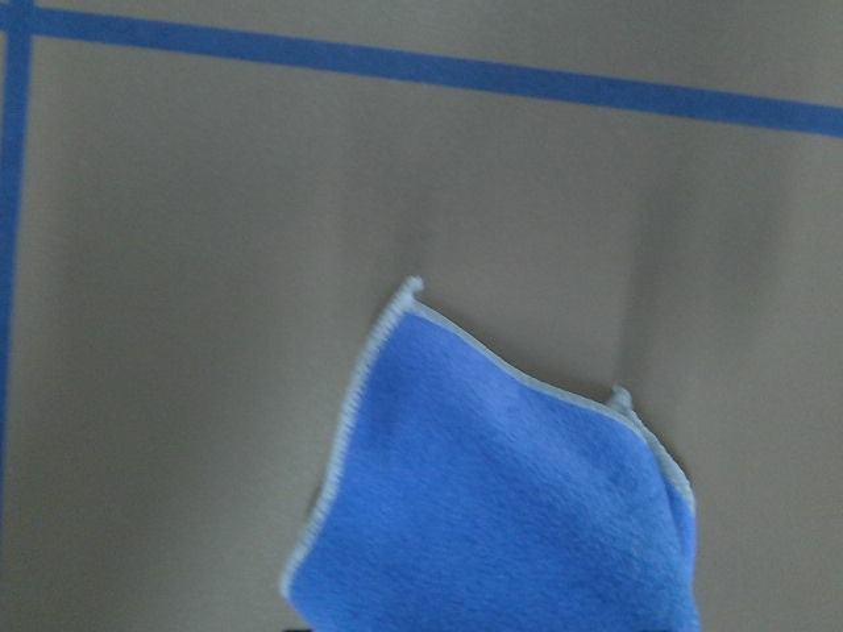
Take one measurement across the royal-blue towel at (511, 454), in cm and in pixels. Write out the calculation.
Actual size ~ 12.5 cm
Opposite edges: (333, 454), (668, 454)
Apparent size = 668 - 333 = 335 px
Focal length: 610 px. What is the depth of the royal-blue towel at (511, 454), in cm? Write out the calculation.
Depth = focal length * actual size / apparent size = 610 * 12.5 / 335 = 22.8 cm
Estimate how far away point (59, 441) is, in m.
0.241
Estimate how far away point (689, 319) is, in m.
0.223
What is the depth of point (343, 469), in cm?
22.6
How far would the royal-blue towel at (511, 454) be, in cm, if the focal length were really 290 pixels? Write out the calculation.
Depth = focal length * actual size / apparent size = 290 * 12.5 / 335 = 10.8 cm
